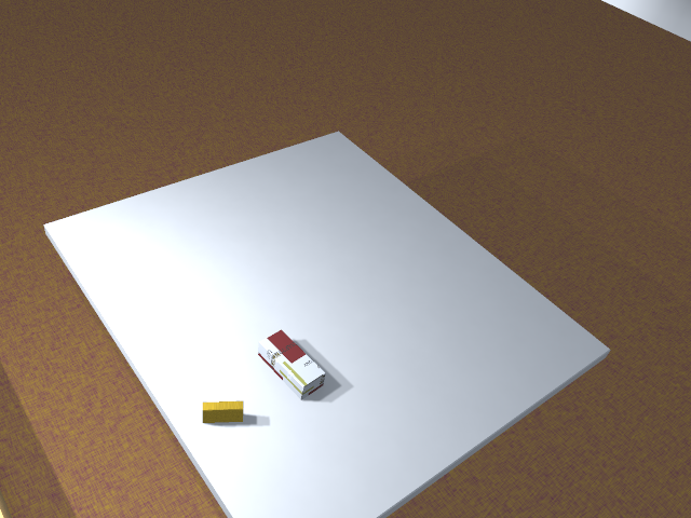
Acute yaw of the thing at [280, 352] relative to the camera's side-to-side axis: 46 degrees
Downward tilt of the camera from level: 43 degrees
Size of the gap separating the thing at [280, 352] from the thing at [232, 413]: 3.9 in
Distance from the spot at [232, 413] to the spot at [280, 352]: 5.8 in
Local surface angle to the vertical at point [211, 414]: 2 degrees
